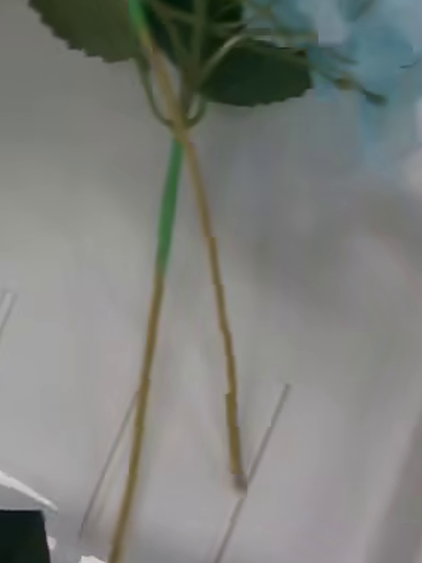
### I'm wondering how far pixel (39, 86) is from pixel (313, 350). (Unit: cm) Reply in plain English.
14.7 centimeters

### Quick one: depth of pixel (39, 86), in cm? Reply in plain English.
About 22.4 centimeters.

### Pixel (348, 285) — depth, in cm? Reply in plain English.
Somewhere near 22.4 centimeters.

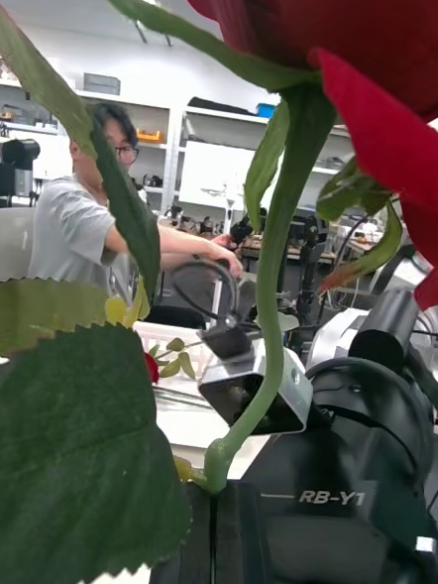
### I'm wondering how far pixel (424, 447) is from pixel (345, 466). (Unit: cm) Reply in plain English.
6.0 centimeters

### Quick one: depth of pixel (424, 447), in cm? Reply in plain English.
About 21.1 centimeters.

### Pixel (412, 532) — depth, in cm? Reply in plain English.
Somewhere near 15.7 centimeters.

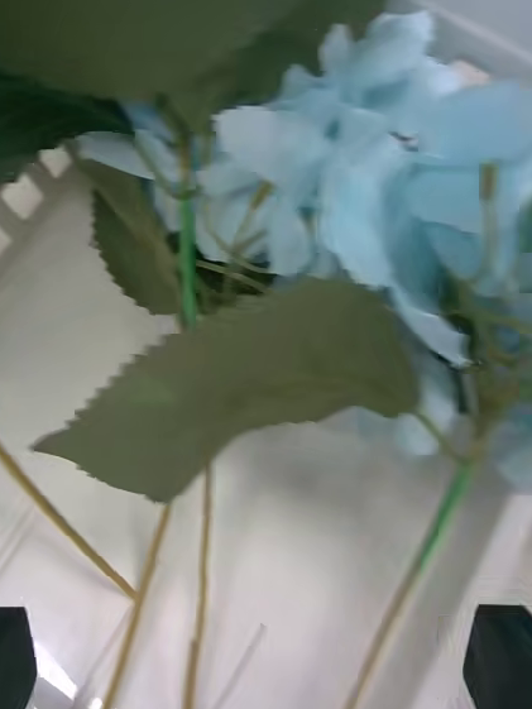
### I'm wondering how far pixel (33, 357) is from pixel (277, 632). (Unit: cm) Reply in plain English.
16.6 centimeters

### Quick one: depth of pixel (254, 604), in cm? Reply in plain English.
About 21.0 centimeters.

### Pixel (272, 689) — depth, in cm? Reply in plain English.
Somewhere near 20.4 centimeters.

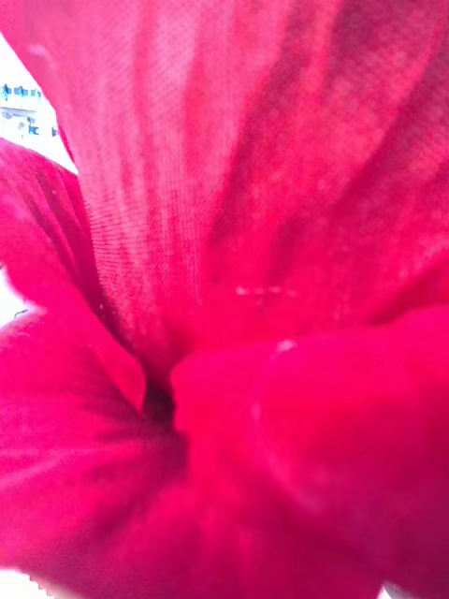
### Quick one: depth of pixel (21, 120), in cm? Reply in plain English.
About 452.8 centimeters.

